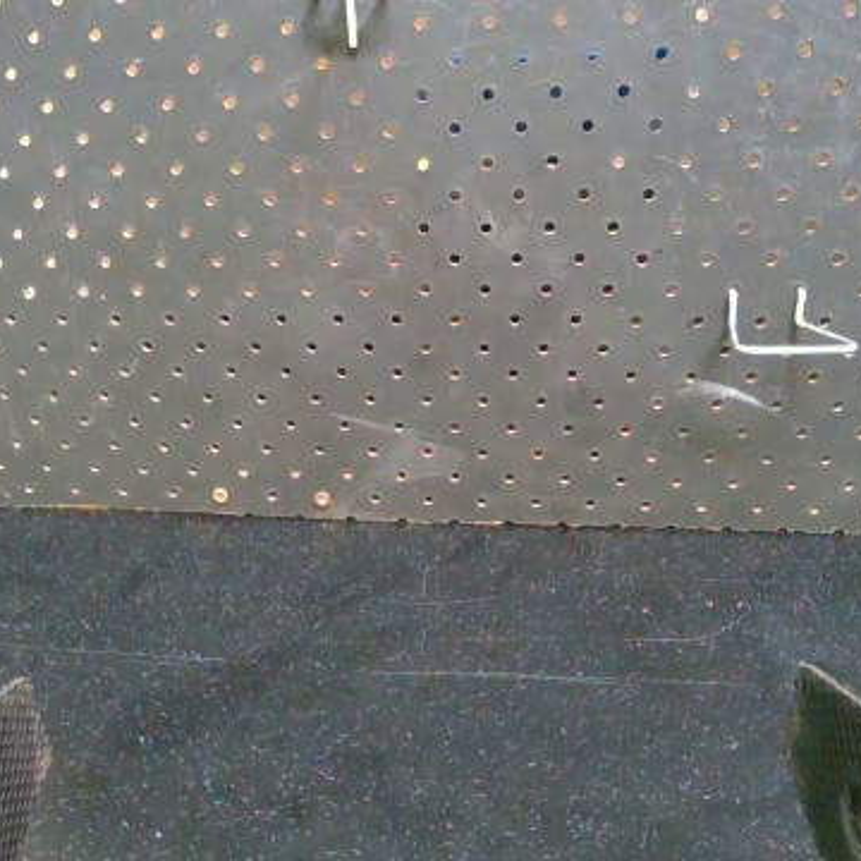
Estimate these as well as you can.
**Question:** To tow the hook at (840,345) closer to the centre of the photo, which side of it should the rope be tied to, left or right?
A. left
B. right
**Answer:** A.

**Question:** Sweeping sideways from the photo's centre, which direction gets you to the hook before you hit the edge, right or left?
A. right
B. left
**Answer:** A.

